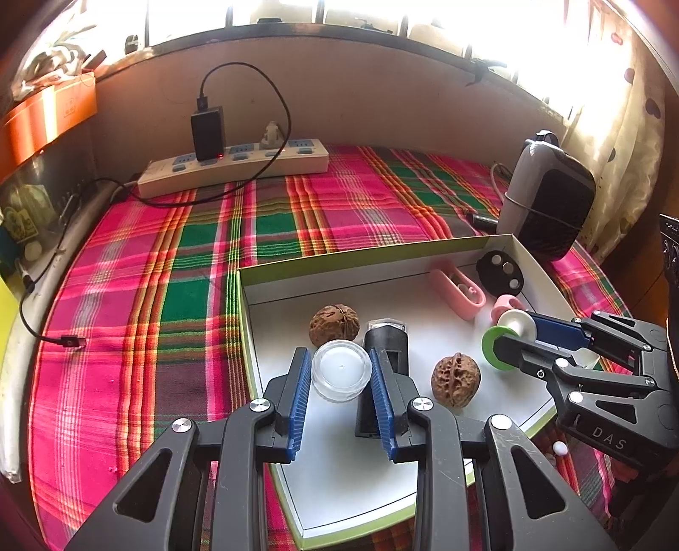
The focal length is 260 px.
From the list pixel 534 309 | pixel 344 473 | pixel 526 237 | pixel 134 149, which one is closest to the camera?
pixel 344 473

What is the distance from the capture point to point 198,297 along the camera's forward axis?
170mm

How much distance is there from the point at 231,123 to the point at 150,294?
0.309 meters

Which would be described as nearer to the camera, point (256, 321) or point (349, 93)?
point (256, 321)

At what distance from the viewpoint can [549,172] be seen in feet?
0.561

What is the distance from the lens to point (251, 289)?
15.8cm

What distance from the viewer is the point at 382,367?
0.102 metres

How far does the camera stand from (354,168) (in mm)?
337

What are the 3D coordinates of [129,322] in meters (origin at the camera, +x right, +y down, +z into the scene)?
(-0.154, 0.026, 0.146)

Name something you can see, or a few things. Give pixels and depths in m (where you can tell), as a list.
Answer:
- pink clip [456, 288]: 0.177 m
- power strip [233, 165]: 0.272 m
- black box [388, 347]
- plaid cloth [169, 263]: 0.189 m
- spool [489, 349]: 0.149 m
- black disc [500, 274]: 0.193 m

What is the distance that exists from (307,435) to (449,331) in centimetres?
11.8

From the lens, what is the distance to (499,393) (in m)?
0.143

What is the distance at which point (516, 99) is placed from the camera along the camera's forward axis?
35.6cm

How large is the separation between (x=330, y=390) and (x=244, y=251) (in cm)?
14.1

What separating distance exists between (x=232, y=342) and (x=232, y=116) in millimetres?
359

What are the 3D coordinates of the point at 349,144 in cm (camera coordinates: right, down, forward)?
(1.8, -25.2, 40.8)

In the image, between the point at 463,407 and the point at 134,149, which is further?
the point at 134,149

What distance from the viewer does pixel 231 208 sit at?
250 millimetres
